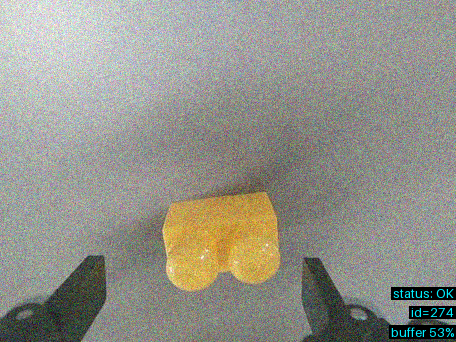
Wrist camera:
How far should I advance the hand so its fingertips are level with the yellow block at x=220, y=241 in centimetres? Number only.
1.6
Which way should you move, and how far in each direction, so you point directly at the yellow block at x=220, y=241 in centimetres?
0.7 right, 0.6 up
